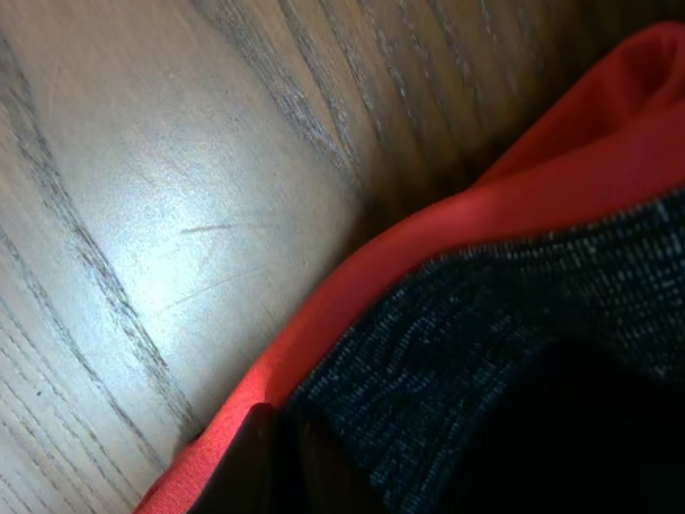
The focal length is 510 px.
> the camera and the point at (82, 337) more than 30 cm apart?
No
